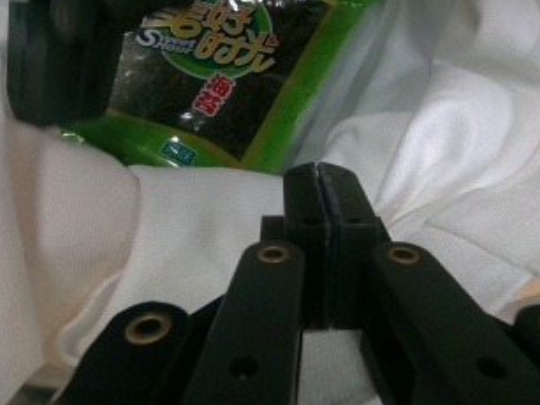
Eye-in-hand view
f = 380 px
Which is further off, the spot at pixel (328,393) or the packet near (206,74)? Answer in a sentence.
The packet near (206,74), it's more distant.

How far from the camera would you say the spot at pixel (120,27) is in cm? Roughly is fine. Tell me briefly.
Looks like 10 centimetres.

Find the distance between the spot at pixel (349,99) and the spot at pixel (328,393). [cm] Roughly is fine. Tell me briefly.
Approximately 14 centimetres.

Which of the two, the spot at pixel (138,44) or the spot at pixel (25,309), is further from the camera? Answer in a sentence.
The spot at pixel (138,44) is more distant.

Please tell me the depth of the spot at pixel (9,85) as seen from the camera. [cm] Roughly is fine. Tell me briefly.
Roughly 11 centimetres from the viewpoint.

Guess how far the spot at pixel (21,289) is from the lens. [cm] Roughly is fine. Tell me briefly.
9 centimetres from the camera.

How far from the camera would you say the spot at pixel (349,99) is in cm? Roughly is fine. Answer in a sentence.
That's 18 centimetres.

